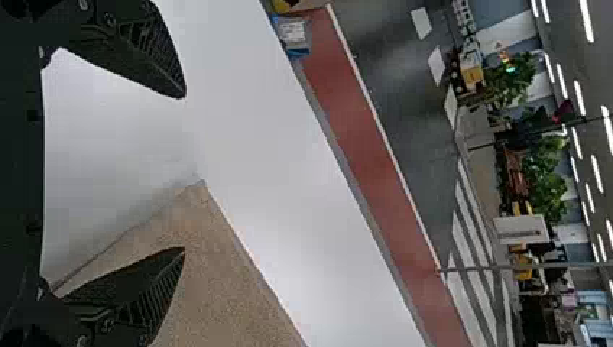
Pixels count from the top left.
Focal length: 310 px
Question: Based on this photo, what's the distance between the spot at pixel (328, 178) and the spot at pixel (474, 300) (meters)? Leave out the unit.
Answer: 4.91

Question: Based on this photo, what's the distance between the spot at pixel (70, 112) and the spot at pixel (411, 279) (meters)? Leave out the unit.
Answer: 3.01

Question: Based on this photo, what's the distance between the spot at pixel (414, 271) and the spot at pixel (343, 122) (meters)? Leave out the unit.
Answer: 1.57

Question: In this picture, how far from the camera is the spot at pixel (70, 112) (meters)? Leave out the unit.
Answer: 0.22

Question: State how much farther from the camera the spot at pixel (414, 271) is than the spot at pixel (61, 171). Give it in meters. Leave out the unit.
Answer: 2.70

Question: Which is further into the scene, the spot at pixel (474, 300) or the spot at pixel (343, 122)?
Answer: spot at pixel (474, 300)

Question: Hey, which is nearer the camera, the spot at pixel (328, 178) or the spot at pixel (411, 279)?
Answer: spot at pixel (328, 178)

